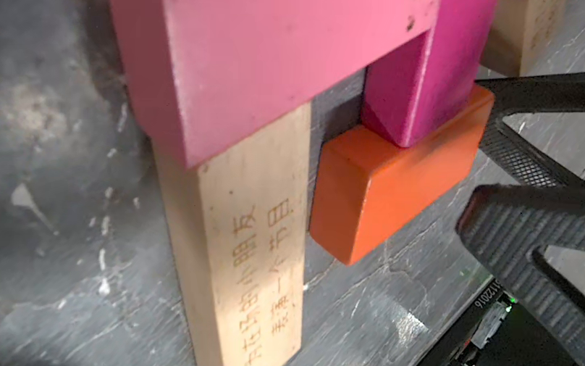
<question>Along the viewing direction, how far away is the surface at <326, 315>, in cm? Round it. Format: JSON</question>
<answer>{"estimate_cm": 18}</answer>
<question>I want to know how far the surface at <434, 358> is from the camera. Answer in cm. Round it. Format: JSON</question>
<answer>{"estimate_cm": 34}</answer>
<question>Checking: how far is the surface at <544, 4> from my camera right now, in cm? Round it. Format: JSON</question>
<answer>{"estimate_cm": 14}</answer>
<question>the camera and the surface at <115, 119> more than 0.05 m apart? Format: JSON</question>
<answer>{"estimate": true}</answer>
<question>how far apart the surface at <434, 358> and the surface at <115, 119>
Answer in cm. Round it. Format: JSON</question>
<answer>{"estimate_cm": 32}</answer>
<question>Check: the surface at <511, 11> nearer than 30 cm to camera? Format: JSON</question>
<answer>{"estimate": true}</answer>
